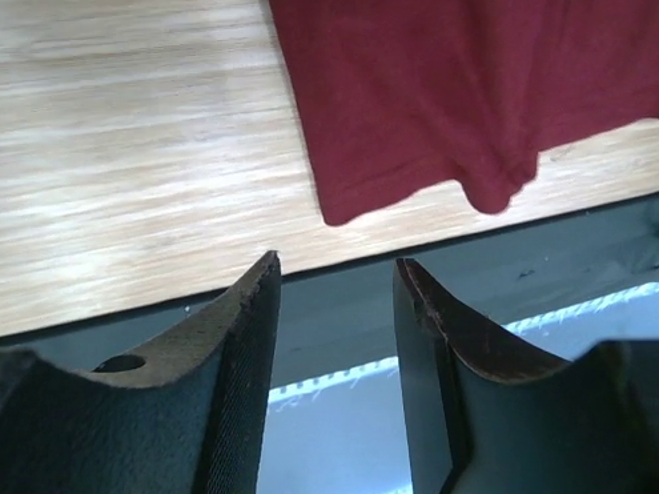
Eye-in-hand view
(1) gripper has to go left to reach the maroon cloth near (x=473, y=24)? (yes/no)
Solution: No.
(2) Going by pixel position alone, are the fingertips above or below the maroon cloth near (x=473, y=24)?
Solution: Below.
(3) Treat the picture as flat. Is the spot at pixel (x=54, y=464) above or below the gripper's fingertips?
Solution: Below.
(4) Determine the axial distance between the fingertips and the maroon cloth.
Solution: Approx. 0.083 meters.
